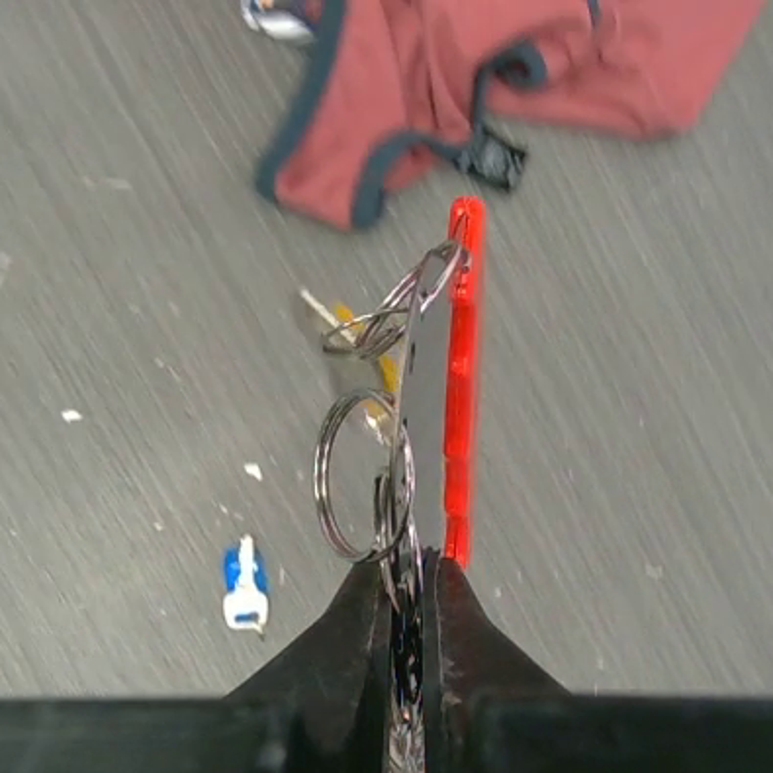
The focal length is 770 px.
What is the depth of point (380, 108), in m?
0.453
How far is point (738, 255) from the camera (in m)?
0.541
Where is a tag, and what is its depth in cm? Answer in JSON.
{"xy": [494, 161], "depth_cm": 49.1}
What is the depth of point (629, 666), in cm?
51.0
